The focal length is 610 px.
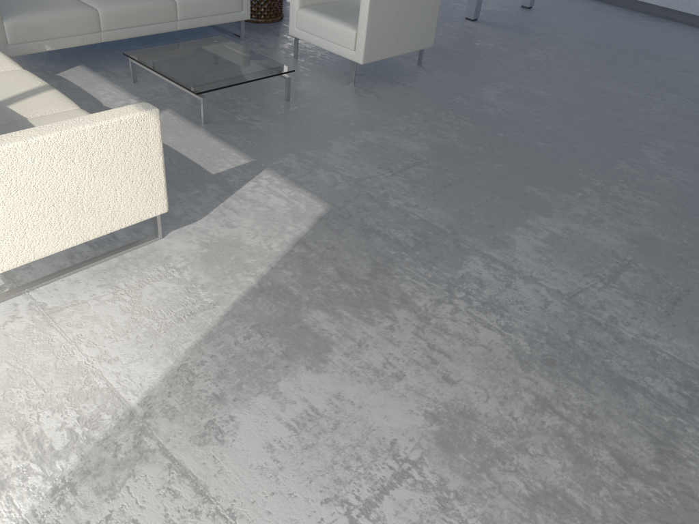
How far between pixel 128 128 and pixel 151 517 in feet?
4.20

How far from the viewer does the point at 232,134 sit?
134 inches

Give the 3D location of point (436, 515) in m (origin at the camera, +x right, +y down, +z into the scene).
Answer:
(0.24, 0.69, 1.64)

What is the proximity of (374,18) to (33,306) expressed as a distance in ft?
9.28

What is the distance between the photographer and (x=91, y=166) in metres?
2.08

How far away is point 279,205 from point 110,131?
36.6 inches

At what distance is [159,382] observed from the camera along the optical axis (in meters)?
1.91

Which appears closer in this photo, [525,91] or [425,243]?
[425,243]

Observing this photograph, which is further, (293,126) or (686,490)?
(293,126)

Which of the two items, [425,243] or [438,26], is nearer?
[425,243]

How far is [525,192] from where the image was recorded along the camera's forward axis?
3.18 metres

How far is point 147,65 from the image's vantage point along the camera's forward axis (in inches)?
142

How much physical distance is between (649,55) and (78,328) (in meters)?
5.51

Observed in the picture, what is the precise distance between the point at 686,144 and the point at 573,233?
1652 millimetres

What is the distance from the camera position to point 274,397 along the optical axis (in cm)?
191

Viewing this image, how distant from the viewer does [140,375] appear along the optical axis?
6.33ft

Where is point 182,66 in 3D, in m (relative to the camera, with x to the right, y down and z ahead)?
(-1.00, -1.17, 3.64)

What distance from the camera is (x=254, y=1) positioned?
199 inches

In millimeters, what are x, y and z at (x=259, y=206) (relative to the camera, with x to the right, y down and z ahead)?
(-420, -258, 2812)

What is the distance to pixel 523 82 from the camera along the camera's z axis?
4.62 metres

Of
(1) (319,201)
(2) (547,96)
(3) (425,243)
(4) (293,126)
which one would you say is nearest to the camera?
(3) (425,243)

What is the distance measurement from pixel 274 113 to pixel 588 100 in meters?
2.35

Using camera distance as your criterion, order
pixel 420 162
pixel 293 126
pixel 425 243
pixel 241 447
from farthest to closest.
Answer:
pixel 293 126
pixel 420 162
pixel 425 243
pixel 241 447
